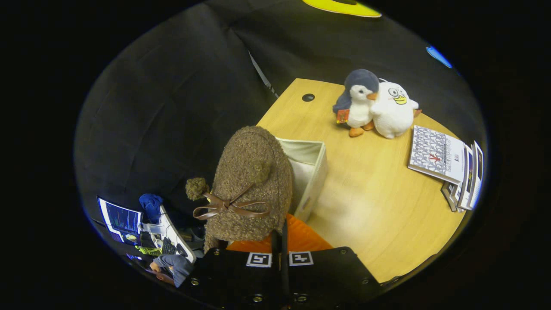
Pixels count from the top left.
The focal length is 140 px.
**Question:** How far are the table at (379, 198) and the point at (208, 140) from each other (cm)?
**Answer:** 92.0 cm

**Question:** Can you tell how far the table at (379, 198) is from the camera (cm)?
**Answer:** 31.5 cm

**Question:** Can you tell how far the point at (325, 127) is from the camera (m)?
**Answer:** 0.469 m

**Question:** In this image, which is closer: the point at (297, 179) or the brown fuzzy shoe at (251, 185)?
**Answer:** the brown fuzzy shoe at (251, 185)

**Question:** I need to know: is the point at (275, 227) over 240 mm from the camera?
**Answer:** no

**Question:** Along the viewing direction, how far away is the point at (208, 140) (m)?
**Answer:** 0.803 m

